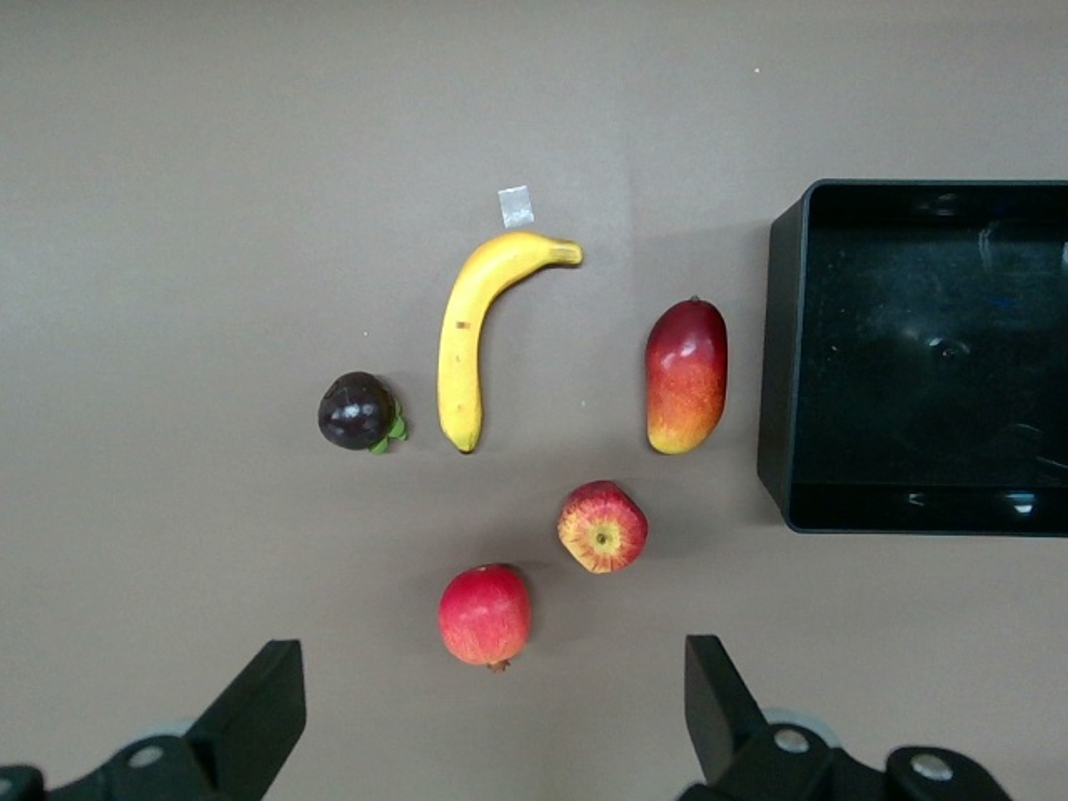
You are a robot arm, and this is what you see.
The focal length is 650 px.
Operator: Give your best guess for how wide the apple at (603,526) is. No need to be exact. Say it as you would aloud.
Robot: seven centimetres
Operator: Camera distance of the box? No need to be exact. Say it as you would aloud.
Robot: fifty-three centimetres
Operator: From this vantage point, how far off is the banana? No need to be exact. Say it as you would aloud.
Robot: fifty centimetres
